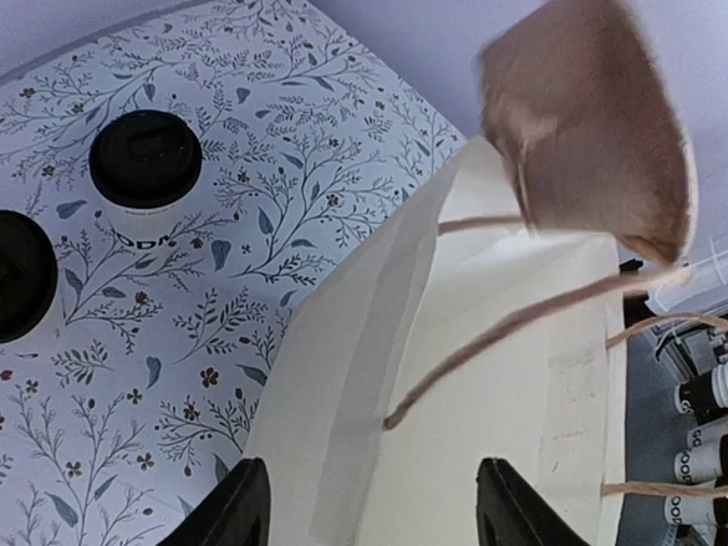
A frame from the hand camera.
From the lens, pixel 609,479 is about 6.1 inches away.
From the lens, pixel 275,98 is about 20.1 inches away.
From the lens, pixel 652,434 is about 23.4 inches away.
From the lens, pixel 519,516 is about 2.6 inches away.
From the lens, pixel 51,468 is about 9.9 inches away.
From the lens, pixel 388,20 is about 25.5 inches away.
